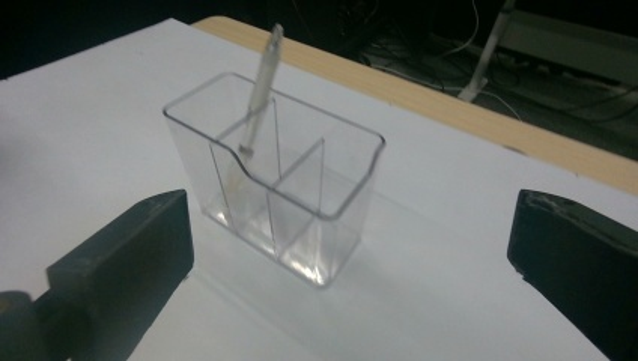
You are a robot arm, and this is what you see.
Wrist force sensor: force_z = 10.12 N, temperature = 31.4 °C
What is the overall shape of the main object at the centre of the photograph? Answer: Roughly a rectangular box
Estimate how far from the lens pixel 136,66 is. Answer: around 43.2 centimeters
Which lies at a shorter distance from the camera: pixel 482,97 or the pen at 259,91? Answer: the pen at 259,91
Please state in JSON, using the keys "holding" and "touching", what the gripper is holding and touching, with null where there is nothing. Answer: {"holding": null, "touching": null}
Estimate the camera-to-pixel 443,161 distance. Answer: around 32.6 centimeters
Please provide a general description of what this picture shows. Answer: A transparent, divided container holding a slender, pen-like object stands on a white surface, with two dark gripper fingers visible at the sides.
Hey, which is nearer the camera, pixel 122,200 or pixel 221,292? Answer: pixel 221,292
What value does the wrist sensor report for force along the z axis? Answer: 10.12 N
